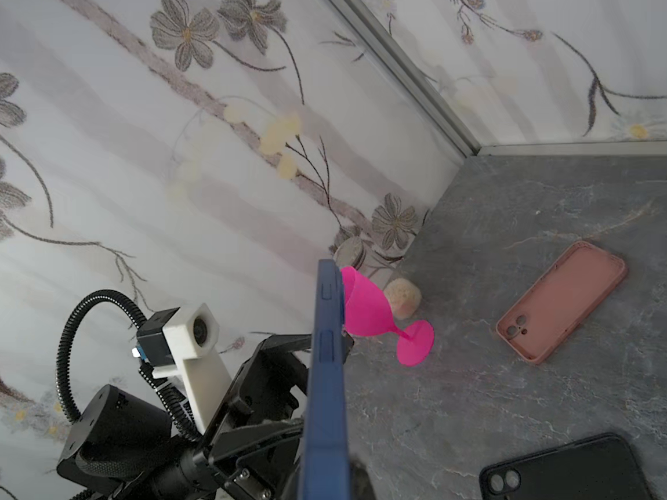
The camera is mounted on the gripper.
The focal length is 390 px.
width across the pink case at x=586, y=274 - 0.08 metres
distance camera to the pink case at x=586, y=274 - 0.47 metres
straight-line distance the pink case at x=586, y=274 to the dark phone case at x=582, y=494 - 0.23 metres
